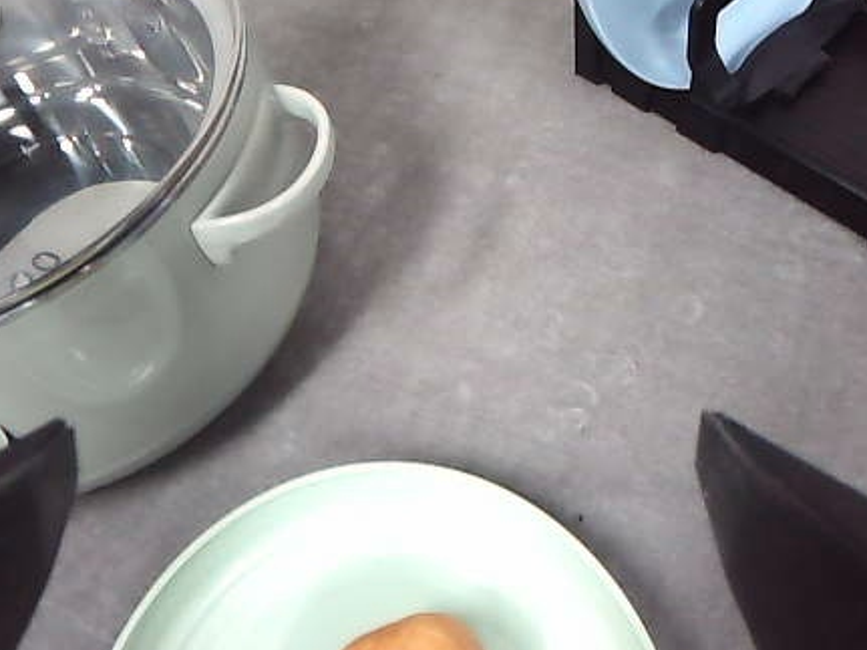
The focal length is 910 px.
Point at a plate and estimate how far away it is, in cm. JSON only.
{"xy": [344, 552], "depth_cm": 35.4}
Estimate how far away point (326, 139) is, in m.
0.33
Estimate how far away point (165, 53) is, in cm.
43.1
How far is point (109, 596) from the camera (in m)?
0.37
